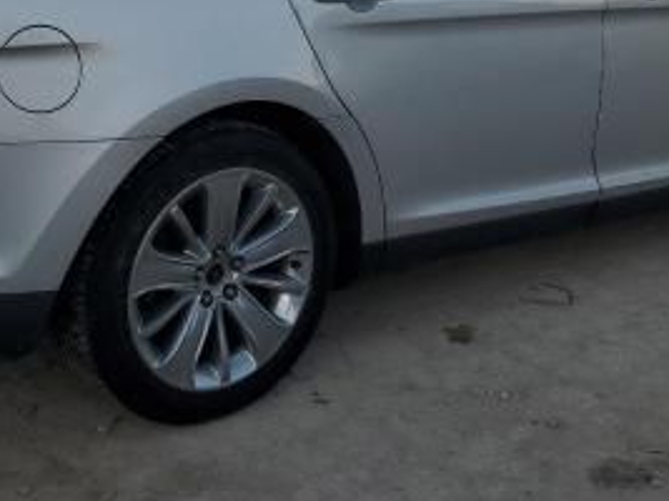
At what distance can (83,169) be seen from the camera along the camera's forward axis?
2.72 meters

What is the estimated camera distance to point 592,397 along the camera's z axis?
3.50 m

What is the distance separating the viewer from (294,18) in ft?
10.1

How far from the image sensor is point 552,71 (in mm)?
3741

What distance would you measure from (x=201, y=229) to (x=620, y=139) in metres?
1.59

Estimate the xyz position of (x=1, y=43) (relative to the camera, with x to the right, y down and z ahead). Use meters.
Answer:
(-0.67, -0.41, 2.56)

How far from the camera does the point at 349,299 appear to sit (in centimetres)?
409

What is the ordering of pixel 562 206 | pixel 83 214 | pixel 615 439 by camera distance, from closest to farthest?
1. pixel 83 214
2. pixel 615 439
3. pixel 562 206

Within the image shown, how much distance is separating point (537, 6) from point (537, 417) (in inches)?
44.6

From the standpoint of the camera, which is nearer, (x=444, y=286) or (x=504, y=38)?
(x=504, y=38)

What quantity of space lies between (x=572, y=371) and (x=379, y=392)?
56 cm

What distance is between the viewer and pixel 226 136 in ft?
9.87

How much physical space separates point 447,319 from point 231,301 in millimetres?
980

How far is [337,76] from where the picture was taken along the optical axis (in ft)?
10.5

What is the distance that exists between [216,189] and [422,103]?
68cm

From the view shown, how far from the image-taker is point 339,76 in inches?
126

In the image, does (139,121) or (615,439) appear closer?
(139,121)

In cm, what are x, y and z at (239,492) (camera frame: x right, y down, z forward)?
(-21, 53, 293)

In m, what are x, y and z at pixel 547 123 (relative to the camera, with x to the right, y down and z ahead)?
(0.61, -0.37, 3.79)

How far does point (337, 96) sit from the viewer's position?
320cm

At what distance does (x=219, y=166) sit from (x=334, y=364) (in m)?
0.83

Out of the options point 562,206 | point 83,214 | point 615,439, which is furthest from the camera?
point 562,206

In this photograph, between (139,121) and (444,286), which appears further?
(444,286)
